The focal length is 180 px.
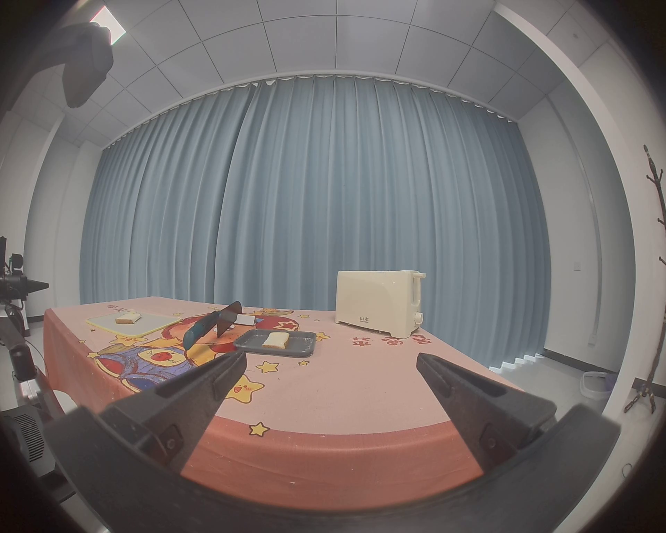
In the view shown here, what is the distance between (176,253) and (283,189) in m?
1.043

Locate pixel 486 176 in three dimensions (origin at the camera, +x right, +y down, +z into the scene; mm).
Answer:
(1364, -802, 1209)

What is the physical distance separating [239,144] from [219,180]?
353mm

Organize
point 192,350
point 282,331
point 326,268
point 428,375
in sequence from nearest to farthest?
1. point 428,375
2. point 192,350
3. point 282,331
4. point 326,268

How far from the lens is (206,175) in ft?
4.012

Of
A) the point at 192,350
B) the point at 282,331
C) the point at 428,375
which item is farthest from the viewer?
the point at 282,331

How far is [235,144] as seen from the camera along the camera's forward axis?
4.088 feet

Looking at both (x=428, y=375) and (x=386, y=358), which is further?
(x=386, y=358)

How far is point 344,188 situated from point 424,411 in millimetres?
1283

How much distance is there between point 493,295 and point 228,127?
2.695 metres

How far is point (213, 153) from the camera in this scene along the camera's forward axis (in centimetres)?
123.2

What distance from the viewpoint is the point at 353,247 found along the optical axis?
1.201 meters

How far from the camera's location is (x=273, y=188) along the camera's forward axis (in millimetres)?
1218

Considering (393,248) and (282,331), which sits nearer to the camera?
(282,331)

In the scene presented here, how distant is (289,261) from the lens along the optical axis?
3.924 ft

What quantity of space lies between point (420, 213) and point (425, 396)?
4.226 feet

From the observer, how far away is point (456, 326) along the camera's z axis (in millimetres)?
1180

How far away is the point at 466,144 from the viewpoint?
1.230 meters

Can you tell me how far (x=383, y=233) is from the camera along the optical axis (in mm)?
1219

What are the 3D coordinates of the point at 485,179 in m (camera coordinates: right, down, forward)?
(1.343, -0.768, 1.211)

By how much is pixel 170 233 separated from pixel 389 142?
1.986 m

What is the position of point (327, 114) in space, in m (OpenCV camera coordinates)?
(-0.056, -1.292, 1.265)
